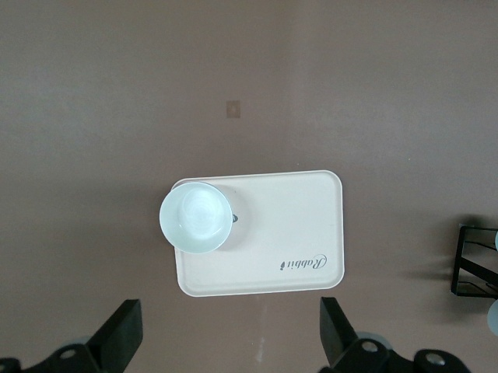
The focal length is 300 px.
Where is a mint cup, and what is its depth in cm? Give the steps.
Location: (198, 217)
Opposite edges: (170, 191), (222, 243)
Span in pixels = √((222 − 170)² + (243 − 191)²) = 74 px
Real span ≈ 12.0 cm
Distance = focal length × real span ÷ span in pixels = 300 × 12.0 ÷ 74 = 48.6 cm
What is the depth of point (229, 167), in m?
0.538
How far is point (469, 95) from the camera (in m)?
0.523
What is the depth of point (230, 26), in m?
0.511
